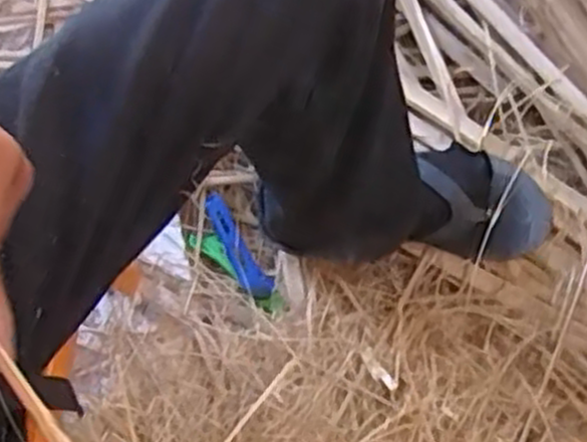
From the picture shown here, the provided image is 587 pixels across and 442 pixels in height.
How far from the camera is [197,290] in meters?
0.89

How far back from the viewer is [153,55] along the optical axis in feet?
1.66

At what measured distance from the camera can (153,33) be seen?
504mm

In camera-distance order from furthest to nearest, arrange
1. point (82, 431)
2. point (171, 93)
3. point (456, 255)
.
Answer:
point (456, 255), point (82, 431), point (171, 93)

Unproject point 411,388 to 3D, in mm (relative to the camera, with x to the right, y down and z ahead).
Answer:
(120, 170, 818)

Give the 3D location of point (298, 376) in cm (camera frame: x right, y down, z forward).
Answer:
(0.5, 16.0, 82.2)

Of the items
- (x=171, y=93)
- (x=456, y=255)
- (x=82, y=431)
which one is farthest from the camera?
(x=456, y=255)

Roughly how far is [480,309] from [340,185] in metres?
0.23

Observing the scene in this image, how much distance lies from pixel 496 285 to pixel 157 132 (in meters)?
0.50

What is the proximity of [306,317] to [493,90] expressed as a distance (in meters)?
0.36

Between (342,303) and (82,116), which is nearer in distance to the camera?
(82,116)

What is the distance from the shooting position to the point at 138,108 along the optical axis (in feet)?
1.70

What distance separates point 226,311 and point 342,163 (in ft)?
0.77

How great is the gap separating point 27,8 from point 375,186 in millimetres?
529

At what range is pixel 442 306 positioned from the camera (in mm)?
879

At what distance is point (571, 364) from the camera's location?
847mm

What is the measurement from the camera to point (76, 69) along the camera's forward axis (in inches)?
20.20

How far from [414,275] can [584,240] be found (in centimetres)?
18.6

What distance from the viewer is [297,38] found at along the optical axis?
0.49 m

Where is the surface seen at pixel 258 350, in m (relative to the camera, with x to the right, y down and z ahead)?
(-0.038, 0.138, 0.855)

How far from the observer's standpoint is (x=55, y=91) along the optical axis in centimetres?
51.5

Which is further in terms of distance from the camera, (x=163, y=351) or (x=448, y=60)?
(x=448, y=60)
